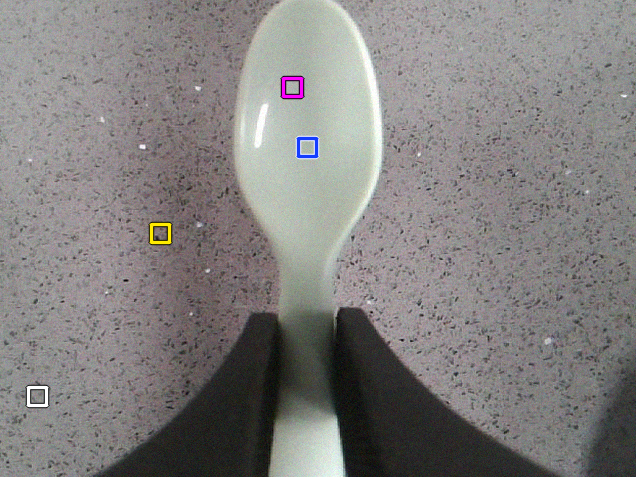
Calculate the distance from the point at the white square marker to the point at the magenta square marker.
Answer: approximately 20.8 cm
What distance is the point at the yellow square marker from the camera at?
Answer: approximately 25.6 cm
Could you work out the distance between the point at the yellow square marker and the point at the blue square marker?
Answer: approximately 15.6 cm
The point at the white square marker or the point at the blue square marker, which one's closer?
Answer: the point at the blue square marker
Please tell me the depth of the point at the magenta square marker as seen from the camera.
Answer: approximately 12.2 cm
